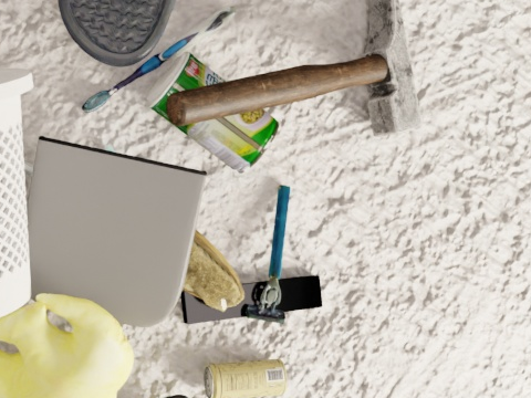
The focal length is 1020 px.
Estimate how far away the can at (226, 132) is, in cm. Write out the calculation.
Edges: (163, 74), (265, 149)
Physical size across the view ≈ 12.5 cm
Size in the image = √((265 − 163)² + (149 − 74)²) = 127 px
Depth = focal length × physical size ÷ size in the image = 1020 × 12.5 ÷ 127 = 100.4 cm
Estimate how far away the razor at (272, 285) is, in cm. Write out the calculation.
Edges: (280, 185), (275, 322)
Physical size across the view ≈ 14.2 cm
Size in the image = √((280 − 275)² + (322 − 185)²) = 137 px
Depth = focal length × physical size ÷ size in the image = 1020 × 14.2 ÷ 137 = 105.7 cm
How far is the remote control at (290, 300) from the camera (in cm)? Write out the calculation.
Edges: (180, 309), (321, 290)
Physical size across the view ≈ 14.8 cm
Size in the image = √((321 − 180)² + (309 − 290)²) = 142 px
Depth = focal length × physical size ÷ size in the image = 1020 × 14.8 ÷ 142 = 106.3 cm
